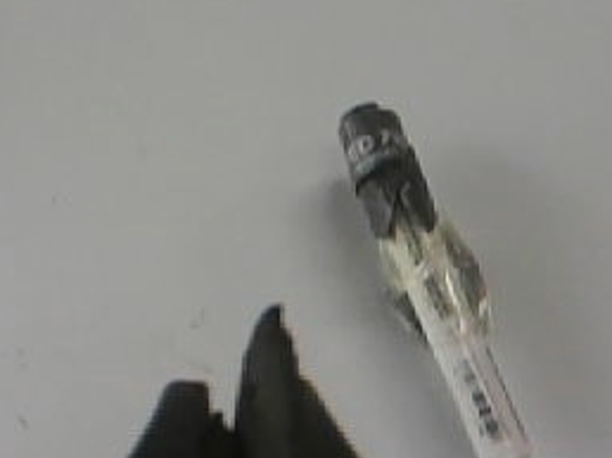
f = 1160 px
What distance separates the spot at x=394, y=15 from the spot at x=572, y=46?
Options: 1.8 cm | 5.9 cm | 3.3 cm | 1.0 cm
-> 5.9 cm
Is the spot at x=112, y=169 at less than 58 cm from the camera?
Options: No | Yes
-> Yes
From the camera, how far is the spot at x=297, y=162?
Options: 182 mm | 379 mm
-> 379 mm
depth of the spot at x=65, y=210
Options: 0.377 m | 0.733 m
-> 0.377 m
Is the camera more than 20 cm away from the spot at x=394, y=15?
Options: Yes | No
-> Yes
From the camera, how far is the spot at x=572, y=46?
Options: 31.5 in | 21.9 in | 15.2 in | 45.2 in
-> 15.2 in
